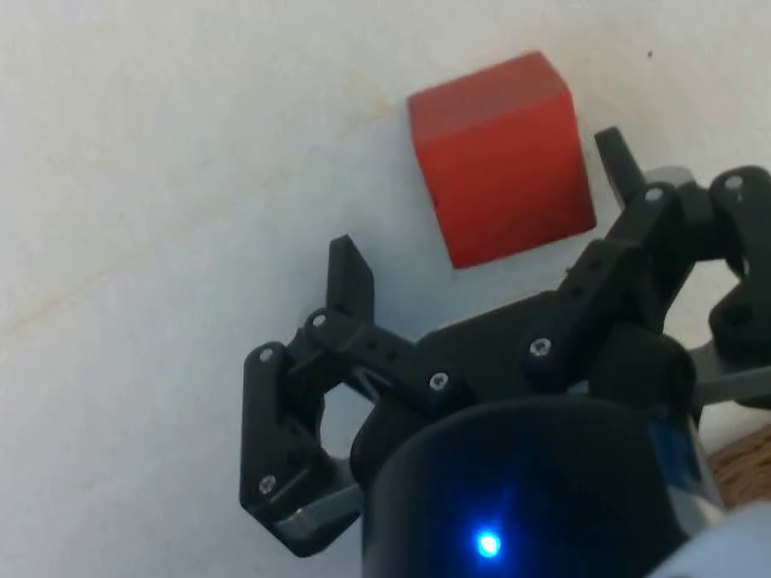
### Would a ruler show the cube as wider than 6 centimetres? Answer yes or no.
No.

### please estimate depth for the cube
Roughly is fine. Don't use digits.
Twenty-two centimetres.

